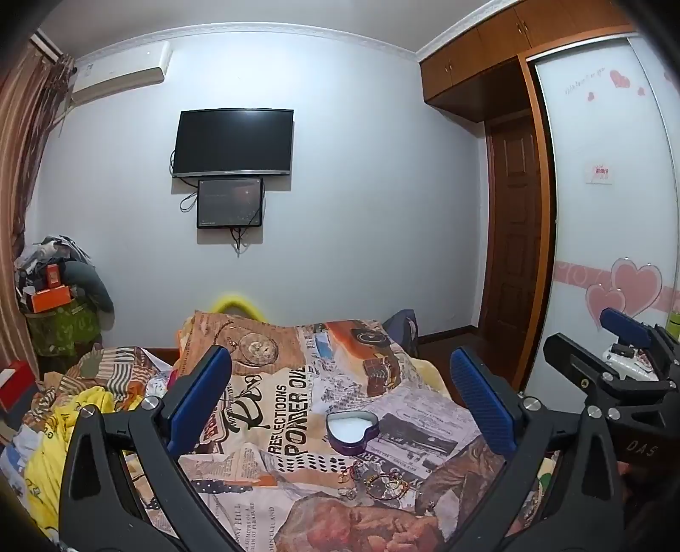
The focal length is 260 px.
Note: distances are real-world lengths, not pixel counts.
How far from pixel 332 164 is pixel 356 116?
425mm

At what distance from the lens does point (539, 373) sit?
101.0 centimetres

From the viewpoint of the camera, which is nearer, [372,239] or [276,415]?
[276,415]

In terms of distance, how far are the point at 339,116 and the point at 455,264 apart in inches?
58.99

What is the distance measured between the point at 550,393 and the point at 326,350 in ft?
3.939

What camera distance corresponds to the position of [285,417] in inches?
18.41

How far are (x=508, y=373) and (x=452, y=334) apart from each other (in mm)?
709

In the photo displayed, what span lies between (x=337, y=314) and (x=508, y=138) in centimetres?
204.6

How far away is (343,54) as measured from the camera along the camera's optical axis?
1.468m

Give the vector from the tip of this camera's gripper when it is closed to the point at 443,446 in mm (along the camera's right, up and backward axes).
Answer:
(182, -270, -229)

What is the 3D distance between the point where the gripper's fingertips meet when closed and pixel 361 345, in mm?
815

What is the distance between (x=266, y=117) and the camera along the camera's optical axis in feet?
4.416

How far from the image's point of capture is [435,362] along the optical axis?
1816mm

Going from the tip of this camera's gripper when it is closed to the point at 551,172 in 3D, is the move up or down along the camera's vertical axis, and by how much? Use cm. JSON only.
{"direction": "up", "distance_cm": 52.9}

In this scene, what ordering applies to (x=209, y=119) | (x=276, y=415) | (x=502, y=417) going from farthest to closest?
(x=209, y=119), (x=276, y=415), (x=502, y=417)

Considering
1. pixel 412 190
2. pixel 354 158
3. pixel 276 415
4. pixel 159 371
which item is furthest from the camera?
pixel 412 190

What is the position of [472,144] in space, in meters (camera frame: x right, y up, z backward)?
(1.212, 1.184, -1.972)

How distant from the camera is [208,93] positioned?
124.1 cm

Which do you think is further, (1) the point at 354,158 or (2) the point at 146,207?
(1) the point at 354,158

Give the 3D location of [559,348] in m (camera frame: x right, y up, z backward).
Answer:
(0.119, -0.041, -0.101)

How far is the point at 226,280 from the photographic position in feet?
4.928

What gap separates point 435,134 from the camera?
182.5cm

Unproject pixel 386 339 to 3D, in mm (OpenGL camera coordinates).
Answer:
(178, -251, -969)

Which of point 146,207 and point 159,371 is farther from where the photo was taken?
point 146,207

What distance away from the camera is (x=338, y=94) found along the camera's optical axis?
152.4 cm

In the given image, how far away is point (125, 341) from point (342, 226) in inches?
67.74

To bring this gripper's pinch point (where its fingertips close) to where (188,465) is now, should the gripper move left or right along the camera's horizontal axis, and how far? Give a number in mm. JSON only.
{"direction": "left", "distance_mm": 240}
